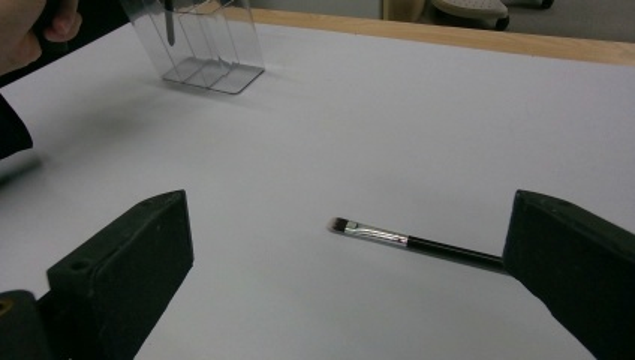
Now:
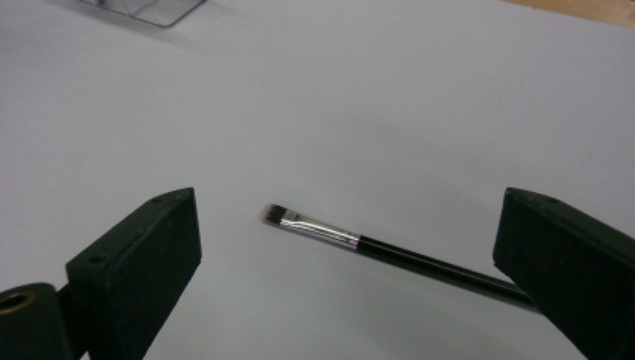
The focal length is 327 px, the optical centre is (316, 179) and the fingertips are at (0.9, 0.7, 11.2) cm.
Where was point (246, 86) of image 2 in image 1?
[303, 132]
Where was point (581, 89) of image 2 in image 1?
[584, 119]
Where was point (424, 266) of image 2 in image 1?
[464, 256]
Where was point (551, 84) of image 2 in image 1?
[557, 118]
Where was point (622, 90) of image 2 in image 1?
[620, 117]
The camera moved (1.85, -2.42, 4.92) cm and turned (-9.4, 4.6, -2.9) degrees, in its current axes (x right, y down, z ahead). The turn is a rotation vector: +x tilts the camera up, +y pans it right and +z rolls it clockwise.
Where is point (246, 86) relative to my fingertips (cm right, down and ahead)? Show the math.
In image 1: (303, 132)
Lens distortion: small
Corrected for the turn = (303, 132) rotated by (9.4, -4.6, 2.9) degrees = (279, 74)
Disparity in x = 279 - 246 = 33 px
Pixels from centre = 279 - 316 = -37 px
Depth = (focal length × move right - pixels from centre × move ahead) / disparity = (327 × 1.85 - (-37) × 4.92) / 33 = (604.95 - (-182.04)) / 33 = 786.99 / 33 = 23.8 cm
Right of the camera = (x - centre x) × depth / focal length = (246 - 316) × 23.8 / 327 = -5.1 cm
Down from the camera = (y - centre y) × depth / focal length = (86 - 179) × 23.8 / 327 = -6.8 cm
From the fingertips = (right, down, depth) - fingertips = (-5.1, -6.8, 23.8) - (0.9, 0.7, 11.2) = (-6.0, -7.5, 12.6) cm
Between the fingers? no
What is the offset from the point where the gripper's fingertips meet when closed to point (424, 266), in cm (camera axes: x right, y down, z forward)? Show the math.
In image 1: (464, 256)
Lens distortion: small
Corrected for the turn = (464, 256) rotated by (9.4, -4.6, 2.9) degrees = (428, 206)
Disparity in y = 206 - 266 = -60 px
Pixels from centre = 206 - 179 = 27 px
Depth = (focal length × move down - pixels from centre × move ahead) / disparity = (327 × (-2.42) - 27 × 4.92) / (-60) = (-791.34 - 132.84) / (-60) = -924.18 / (-60) = 15.4 cm
Right of the camera = (x - centre x) × depth / focal length = (424 - 316) × 15.4 / 327 = 5.1 cm
Down from the camera = (y - centre y) × depth / focal length = (266 - 179) × 15.4 / 327 = 4.1 cm
From the fingertips = (right, down, depth) - fingertips = (5.1, 4.1, 15.4) - (0.9, 0.7, 11.2) = (4.2, 3.4, 4.2) cm
Between the fingers? no
